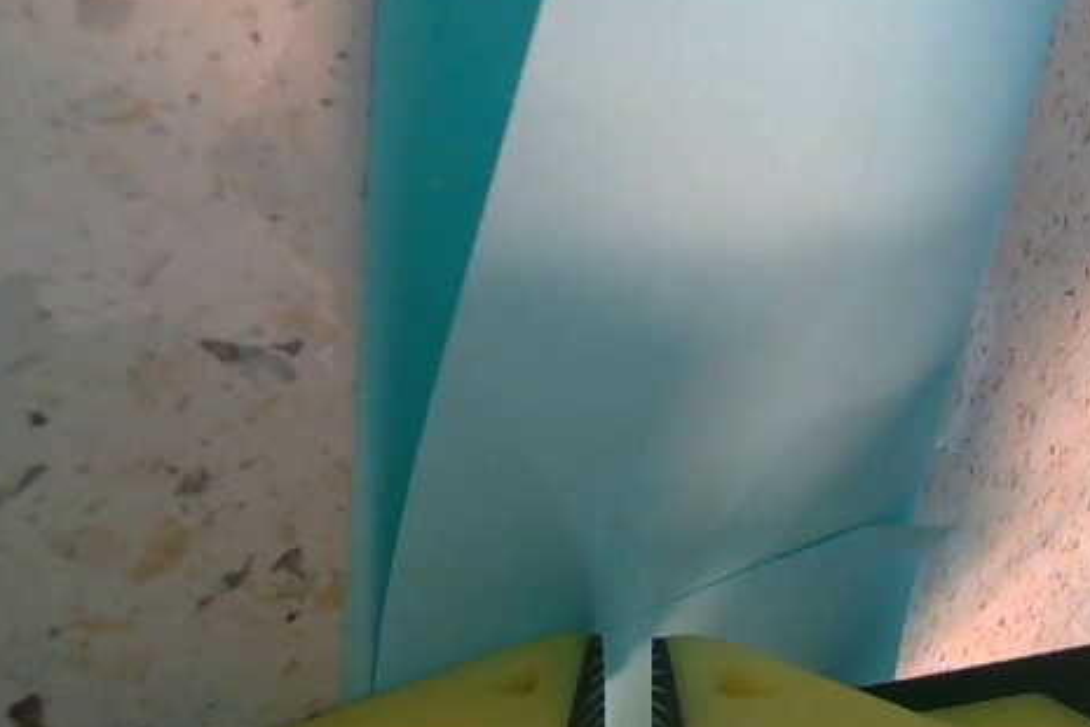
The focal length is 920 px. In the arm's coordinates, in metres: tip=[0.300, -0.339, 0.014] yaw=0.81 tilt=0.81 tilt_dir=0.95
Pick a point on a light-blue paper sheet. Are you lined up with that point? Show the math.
Light-blue paper sheet: at (711, 31)
Where the gripper would land if lowered straight down: (598, 657)
Gap right in the picture ≈ 0.013 m
Gap up in the picture ≈ 0.062 m
Picture right, in the arm's axes = (cos(yaw), sin(yaw)) = (cos(0.81), sin(0.81)) = (0.689, 0.724)
Picture up, in the arm's axes = (-sin(yaw), cos(yaw)) = (-0.724, 0.689)
Move = gap right × picture right + gap up × picture up = 0.013 × (0.689, 0.724) + 0.062 × (-0.724, 0.689) = (-0.036, 0.052) m
New position = tip + move = (0.300, -0.339) + (-0.036, 0.052) = (0.264, -0.287) m
Distance to move = √((-0.036)² + 0.052²) = 0.063 m
Lined up (within 0.02 m)? 0.063 ≥ 0.02, so no
